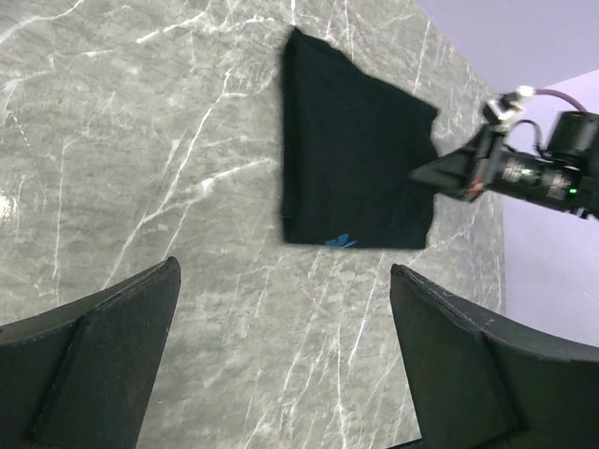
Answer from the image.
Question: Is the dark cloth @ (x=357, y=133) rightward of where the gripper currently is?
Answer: yes

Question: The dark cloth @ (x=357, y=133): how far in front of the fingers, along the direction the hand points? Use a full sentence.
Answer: Looking down the gripper's axis, the fingertips are behind the dark cloth @ (x=357, y=133) by 31.7cm.

